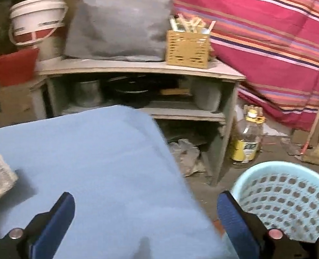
Question: Measured from the camera, is pixel (279, 103) farther than the blue-clothed table @ (111, 170)? Return a boolean.
Answer: true

Question: Between pixel (11, 142) and pixel (116, 109), which is at greater depth?
Answer: Pixel (116, 109), I'd say.

Question: Depth reading at pixel (213, 75)? Round it.
Answer: I'd say 69 centimeters.

Question: What distance is pixel (62, 10) from the camera at? Round it.
Answer: It's roughly 78 centimeters from the lens.

